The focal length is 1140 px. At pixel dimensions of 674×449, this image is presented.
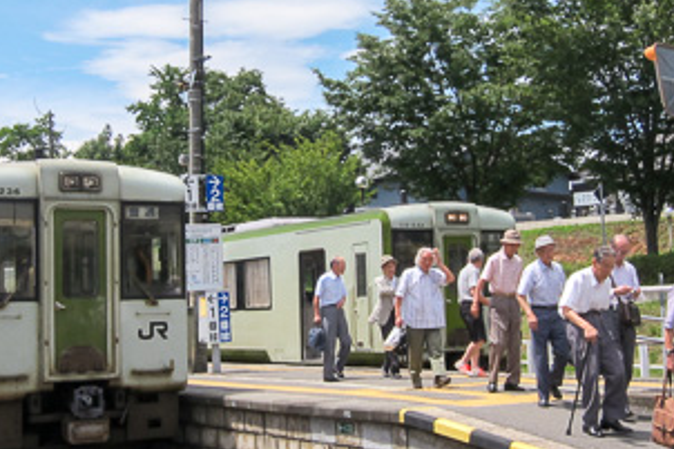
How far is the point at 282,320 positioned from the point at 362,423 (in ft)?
35.7

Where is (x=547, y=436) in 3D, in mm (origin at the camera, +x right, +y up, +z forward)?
(1594, -1604, 8618)

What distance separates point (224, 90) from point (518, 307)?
57.9m

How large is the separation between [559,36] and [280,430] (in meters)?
18.9

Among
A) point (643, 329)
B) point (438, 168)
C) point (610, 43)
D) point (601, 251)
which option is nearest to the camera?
point (601, 251)

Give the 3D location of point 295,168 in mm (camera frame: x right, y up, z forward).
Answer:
(-1369, 1843, 37600)

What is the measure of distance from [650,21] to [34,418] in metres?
20.1

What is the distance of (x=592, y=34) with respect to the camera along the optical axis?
2798 cm

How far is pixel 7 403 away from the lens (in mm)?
11393

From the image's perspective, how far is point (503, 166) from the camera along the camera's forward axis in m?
33.6

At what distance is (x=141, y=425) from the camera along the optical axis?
12.2 meters

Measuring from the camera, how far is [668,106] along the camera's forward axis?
9481mm

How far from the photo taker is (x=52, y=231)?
11.6m

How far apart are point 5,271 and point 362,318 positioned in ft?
27.9

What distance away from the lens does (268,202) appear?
38066 mm

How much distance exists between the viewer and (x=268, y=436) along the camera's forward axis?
11633 millimetres

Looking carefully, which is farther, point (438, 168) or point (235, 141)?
point (235, 141)

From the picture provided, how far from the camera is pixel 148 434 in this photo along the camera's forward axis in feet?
40.0

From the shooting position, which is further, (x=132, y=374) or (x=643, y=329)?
(x=643, y=329)

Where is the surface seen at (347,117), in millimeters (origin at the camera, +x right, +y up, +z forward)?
(307, 3324, 35373)

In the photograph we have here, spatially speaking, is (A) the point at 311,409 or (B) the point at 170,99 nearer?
(A) the point at 311,409

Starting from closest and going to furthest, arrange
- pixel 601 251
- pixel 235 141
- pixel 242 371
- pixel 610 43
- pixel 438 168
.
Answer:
pixel 601 251, pixel 242 371, pixel 610 43, pixel 438 168, pixel 235 141

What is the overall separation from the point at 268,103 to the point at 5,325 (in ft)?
179
